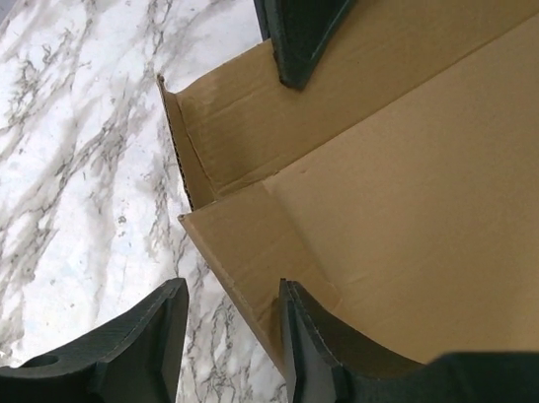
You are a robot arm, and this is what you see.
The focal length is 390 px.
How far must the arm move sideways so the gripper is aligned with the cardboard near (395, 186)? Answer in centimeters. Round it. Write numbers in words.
right eight centimetres
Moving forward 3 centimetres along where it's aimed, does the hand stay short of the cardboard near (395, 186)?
yes
